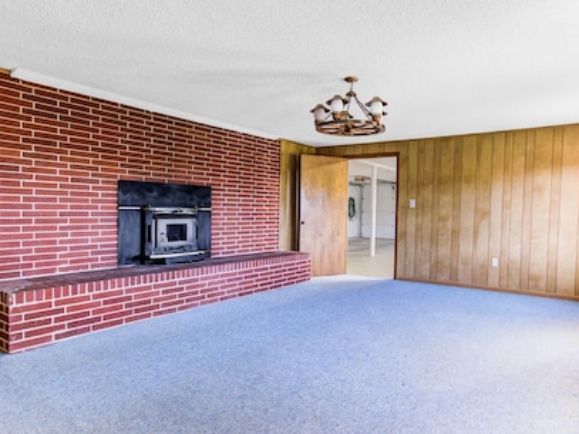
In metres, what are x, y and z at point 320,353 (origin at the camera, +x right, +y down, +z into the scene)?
(0.22, 0.99, 3.06)

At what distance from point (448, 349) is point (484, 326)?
891mm

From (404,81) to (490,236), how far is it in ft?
10.0

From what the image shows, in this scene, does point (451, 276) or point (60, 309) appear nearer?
point (60, 309)

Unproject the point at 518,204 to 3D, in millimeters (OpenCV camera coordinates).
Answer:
(2961, -161, 5555)

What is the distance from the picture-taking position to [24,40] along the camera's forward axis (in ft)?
9.35

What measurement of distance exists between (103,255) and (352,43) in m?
3.01

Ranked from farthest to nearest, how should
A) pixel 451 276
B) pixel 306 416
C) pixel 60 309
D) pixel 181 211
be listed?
pixel 451 276 → pixel 181 211 → pixel 60 309 → pixel 306 416

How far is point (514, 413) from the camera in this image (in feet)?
7.24

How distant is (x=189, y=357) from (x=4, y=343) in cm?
135

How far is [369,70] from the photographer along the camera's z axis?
3.36 meters

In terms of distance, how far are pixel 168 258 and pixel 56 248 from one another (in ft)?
3.87

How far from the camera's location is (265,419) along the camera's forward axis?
6.86 feet

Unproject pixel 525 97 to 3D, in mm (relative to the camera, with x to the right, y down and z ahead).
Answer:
(2233, -1127, 4082)

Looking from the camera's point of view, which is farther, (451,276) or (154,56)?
(451,276)

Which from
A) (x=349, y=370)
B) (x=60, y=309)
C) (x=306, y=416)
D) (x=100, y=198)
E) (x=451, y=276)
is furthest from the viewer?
(x=451, y=276)

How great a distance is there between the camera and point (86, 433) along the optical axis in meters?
1.94

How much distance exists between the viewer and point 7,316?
298 centimetres

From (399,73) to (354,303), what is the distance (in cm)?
248

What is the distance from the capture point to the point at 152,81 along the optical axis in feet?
12.3

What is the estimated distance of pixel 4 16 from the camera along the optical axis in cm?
250

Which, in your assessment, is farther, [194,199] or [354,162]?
[354,162]

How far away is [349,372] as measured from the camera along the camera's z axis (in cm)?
272
